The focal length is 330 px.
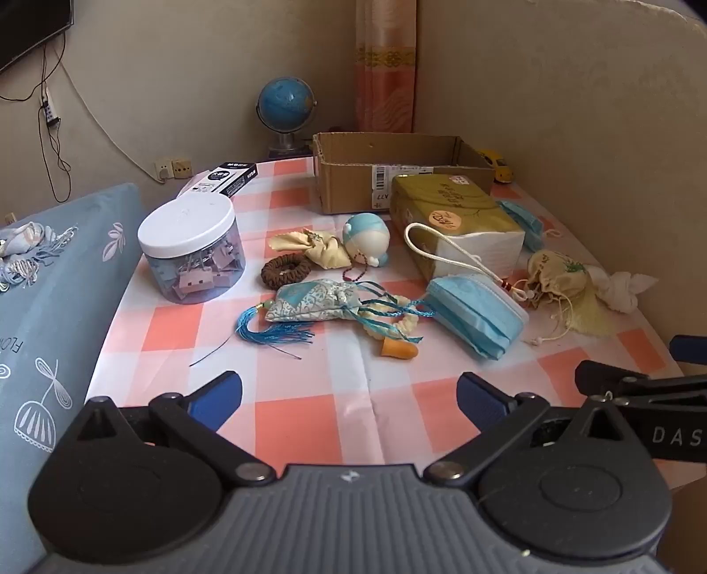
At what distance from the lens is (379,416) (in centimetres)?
20.8

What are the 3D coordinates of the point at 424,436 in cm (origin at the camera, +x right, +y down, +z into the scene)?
(4.8, 9.0, 19.5)

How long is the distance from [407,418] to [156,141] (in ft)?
4.77

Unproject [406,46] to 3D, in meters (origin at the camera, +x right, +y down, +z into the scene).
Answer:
(0.166, -0.726, 0.739)

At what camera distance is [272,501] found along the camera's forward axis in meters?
0.05

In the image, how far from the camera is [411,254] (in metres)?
0.34

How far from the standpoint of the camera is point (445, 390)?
0.729 ft

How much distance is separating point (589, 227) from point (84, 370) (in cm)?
95.6

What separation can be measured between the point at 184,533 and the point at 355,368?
0.20 metres

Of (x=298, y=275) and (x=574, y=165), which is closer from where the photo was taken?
(x=298, y=275)

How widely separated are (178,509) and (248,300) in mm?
262

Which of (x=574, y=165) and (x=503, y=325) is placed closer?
(x=503, y=325)

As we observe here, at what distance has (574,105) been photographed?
325 millimetres

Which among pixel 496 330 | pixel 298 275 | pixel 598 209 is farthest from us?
pixel 598 209

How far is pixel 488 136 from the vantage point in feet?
1.85

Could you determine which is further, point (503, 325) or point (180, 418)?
point (503, 325)

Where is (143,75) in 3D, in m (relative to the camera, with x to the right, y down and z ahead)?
(-0.827, -0.891, 0.900)

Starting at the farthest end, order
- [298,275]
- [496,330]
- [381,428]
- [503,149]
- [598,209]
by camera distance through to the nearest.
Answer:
[503,149], [598,209], [298,275], [496,330], [381,428]

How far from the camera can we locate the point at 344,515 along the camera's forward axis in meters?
0.05

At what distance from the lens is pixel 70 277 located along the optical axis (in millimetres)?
507

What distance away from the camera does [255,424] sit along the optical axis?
0.20 m

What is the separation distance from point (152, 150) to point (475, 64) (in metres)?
1.27

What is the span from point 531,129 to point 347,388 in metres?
0.50
